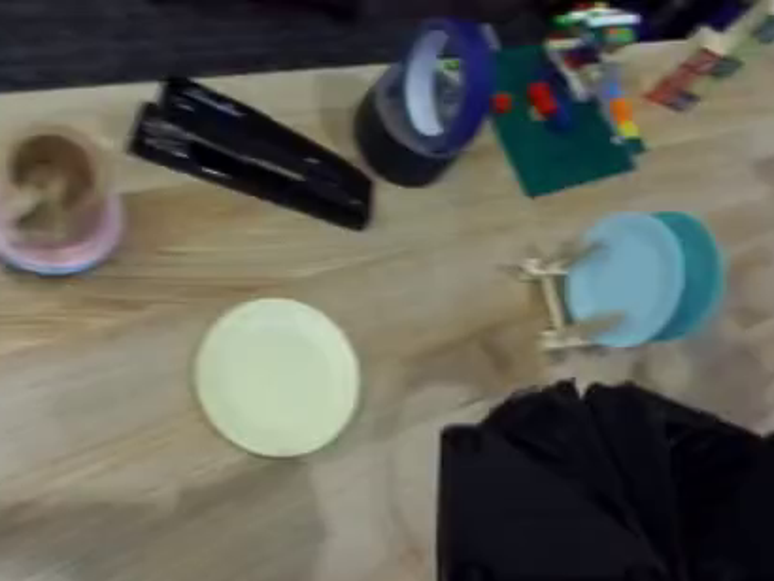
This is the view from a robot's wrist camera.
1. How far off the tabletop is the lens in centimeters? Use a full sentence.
The lens's height over the tabletop is 46.2 centimetres.
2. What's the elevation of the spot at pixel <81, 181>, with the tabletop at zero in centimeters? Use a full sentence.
Relative to the tabletop, the height of the spot at pixel <81, 181> is 6.2 centimetres.
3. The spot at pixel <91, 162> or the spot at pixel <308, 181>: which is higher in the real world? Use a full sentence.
The one that's higher is the spot at pixel <91, 162>.
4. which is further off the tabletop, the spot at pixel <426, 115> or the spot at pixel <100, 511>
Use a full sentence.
Of the spot at pixel <426, 115> and the spot at pixel <100, 511>, the spot at pixel <426, 115> is higher.
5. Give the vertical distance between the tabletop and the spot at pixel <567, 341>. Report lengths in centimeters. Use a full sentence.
Measured up from the tabletop, the spot at pixel <567, 341> is at 1.5 centimetres.
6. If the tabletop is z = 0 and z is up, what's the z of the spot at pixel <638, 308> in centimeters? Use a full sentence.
Measured up from the tabletop, the spot at pixel <638, 308> is at 7.6 centimetres.
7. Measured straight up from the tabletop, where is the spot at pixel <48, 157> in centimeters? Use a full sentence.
The spot at pixel <48, 157> is 6.2 centimetres above the tabletop.
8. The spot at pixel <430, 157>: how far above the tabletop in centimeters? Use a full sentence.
The spot at pixel <430, 157> is 4.4 centimetres above the tabletop.
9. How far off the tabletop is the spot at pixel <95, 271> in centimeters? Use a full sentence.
Relative to the tabletop, the height of the spot at pixel <95, 271> is 0.0 centimetres.
